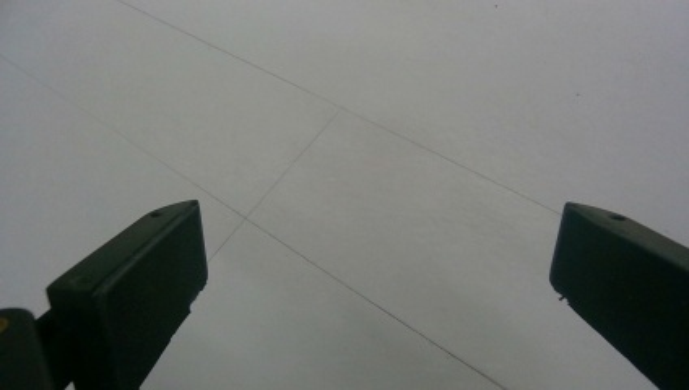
Q: Guess how far the spot at pixel [88, 103] is from the lens.
A: 9.4 inches.
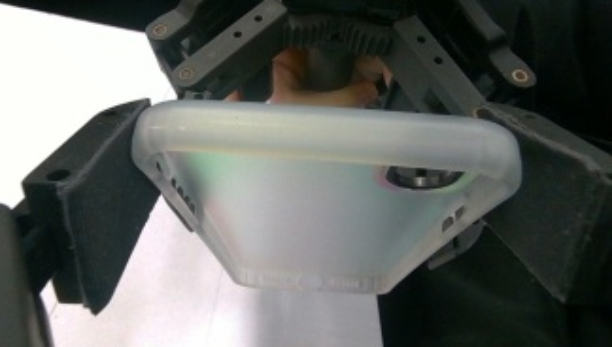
Q: Guess how far the spot at pixel [550, 23] is from the lens.
A: 13.4 inches.
